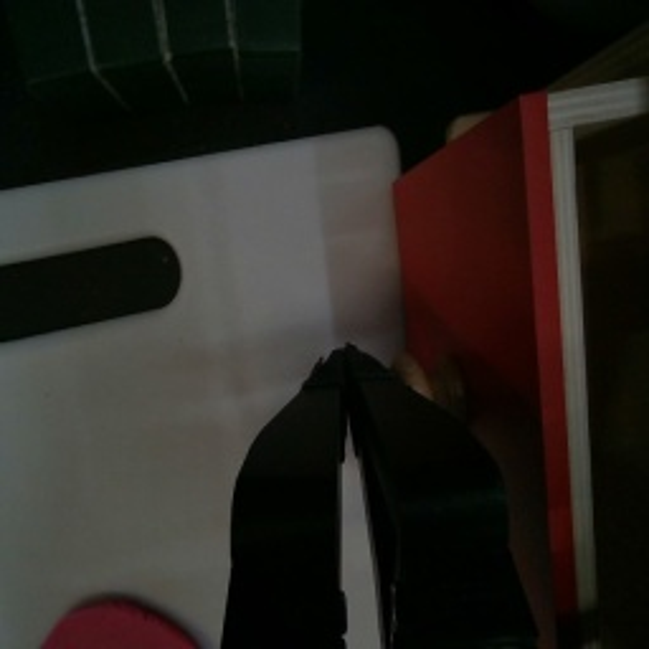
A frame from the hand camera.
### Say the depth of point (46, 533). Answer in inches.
6.6 inches

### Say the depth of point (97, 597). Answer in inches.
6.8 inches

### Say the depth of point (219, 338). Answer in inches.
6.7 inches

